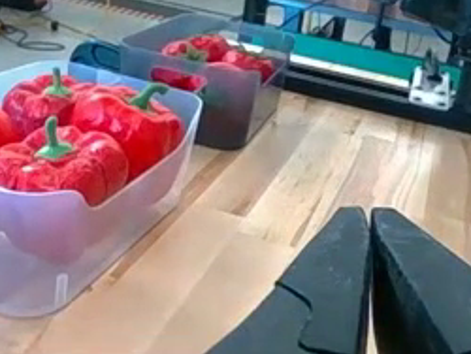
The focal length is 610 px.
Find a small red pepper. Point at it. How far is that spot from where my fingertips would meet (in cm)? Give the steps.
Where the fingertips would meet: pixel (373, 239), depth ≈ 11.0 cm
Small red pepper: pixel (117, 110), depth ≈ 40.2 cm
Ahead = object depth - fingertip depth = 40.2 - 11.0 = 29.2 cm
Right of the fingertips ≈ -14.1 cm
Down from the fingertips ≈ -3.4 cm
Total distance = √(ahead² + right² + down²) = √(29.2² + (-14.1)² + (-3.4)²) = 32.6 cm
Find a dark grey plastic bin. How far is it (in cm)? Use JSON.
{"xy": [240, 98], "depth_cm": 56.2}
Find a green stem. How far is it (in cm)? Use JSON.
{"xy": [55, 149], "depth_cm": 33.6}
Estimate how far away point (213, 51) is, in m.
0.665
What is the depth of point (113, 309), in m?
0.345
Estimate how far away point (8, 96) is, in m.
0.430
